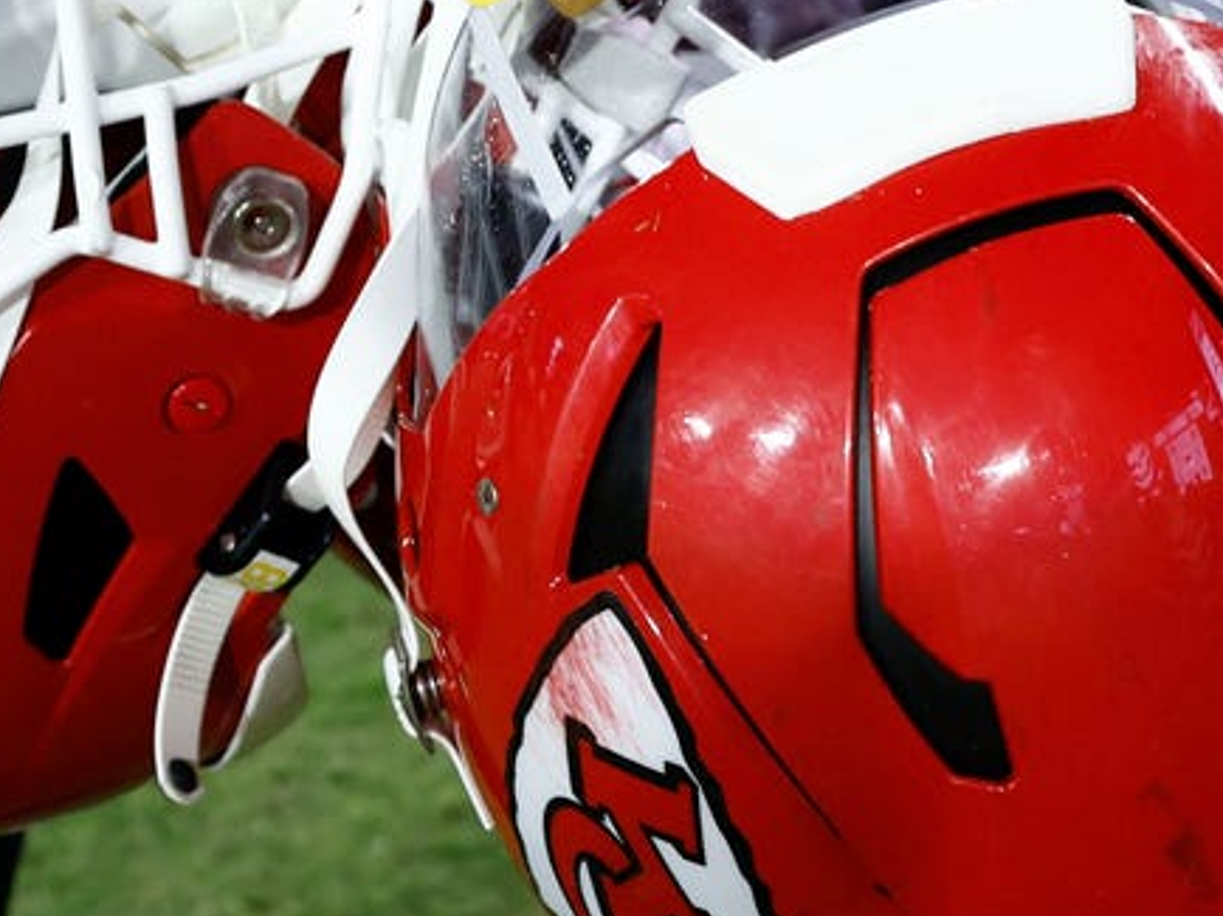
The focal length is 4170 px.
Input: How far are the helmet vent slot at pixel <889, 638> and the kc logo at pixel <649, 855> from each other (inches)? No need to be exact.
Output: about 3 inches
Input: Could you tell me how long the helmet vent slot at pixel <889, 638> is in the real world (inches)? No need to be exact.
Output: about 4 inches
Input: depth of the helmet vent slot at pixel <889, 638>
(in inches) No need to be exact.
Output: about 35 inches
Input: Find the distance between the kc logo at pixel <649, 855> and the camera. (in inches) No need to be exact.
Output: about 36 inches
